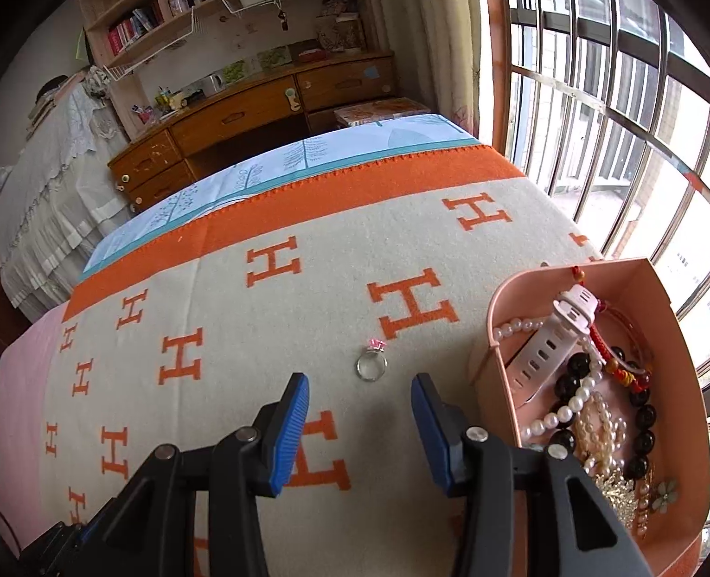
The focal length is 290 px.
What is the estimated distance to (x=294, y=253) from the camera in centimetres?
22.3

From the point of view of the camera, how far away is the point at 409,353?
155mm

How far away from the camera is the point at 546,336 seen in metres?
0.09

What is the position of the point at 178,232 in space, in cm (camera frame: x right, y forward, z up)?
(-21.5, 29.3, 7.2)

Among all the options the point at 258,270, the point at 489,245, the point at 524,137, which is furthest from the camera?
the point at 524,137

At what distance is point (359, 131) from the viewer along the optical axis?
366 mm

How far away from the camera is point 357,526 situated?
10.1 centimetres

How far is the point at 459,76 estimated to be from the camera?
45.4cm

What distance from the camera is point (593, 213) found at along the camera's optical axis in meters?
1.08

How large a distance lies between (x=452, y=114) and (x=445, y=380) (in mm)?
636

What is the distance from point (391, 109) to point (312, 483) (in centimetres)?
86.1

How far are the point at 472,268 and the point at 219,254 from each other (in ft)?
0.71

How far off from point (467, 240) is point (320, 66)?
2.977ft

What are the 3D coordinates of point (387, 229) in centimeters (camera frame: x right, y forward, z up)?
(2.6, 21.9, 4.6)

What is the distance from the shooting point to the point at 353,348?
0.535ft

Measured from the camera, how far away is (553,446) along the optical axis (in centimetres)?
6.0

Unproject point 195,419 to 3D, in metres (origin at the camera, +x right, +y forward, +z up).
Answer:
(-0.104, 0.149, -0.084)

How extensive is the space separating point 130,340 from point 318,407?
205 millimetres

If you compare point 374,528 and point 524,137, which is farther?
point 524,137

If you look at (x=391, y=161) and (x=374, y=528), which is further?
(x=391, y=161)

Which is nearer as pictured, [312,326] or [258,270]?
[312,326]

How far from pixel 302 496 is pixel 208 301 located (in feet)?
0.54

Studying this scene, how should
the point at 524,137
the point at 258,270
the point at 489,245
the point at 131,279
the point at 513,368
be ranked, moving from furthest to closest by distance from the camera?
the point at 524,137 > the point at 131,279 > the point at 258,270 > the point at 489,245 > the point at 513,368
